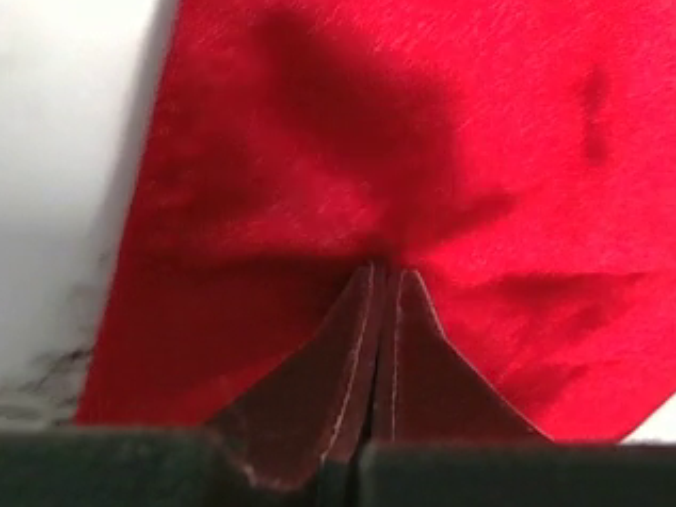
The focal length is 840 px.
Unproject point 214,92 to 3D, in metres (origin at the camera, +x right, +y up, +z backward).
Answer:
(-0.016, 0.021, -0.110)

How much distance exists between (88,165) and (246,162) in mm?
22

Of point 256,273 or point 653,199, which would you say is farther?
point 653,199

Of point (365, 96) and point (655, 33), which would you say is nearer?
point (365, 96)

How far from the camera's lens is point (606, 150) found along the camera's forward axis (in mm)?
166

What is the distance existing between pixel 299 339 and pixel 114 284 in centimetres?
4.1

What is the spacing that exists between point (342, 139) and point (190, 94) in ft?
0.090

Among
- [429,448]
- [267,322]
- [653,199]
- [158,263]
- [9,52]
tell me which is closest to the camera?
[429,448]

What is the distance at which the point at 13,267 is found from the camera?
112 millimetres

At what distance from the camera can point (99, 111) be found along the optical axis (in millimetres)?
104

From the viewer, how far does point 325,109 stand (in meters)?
0.122

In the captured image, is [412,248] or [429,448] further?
[412,248]

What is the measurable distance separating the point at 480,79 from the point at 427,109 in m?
0.011

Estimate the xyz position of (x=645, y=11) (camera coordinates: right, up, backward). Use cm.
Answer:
(5.7, 4.5, -14.6)

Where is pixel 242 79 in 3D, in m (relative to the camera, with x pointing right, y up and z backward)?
(-0.013, 0.023, -0.111)

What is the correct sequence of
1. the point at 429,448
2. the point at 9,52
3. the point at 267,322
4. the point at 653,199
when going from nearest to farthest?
the point at 429,448
the point at 9,52
the point at 267,322
the point at 653,199

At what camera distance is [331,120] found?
12.4 centimetres

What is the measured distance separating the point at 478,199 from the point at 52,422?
80mm

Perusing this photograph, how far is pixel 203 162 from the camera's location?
0.382 ft

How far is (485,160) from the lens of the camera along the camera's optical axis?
14.8cm

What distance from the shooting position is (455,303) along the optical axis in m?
0.170

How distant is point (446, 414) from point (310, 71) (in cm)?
5.5

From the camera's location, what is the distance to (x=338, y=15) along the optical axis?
11.3 cm
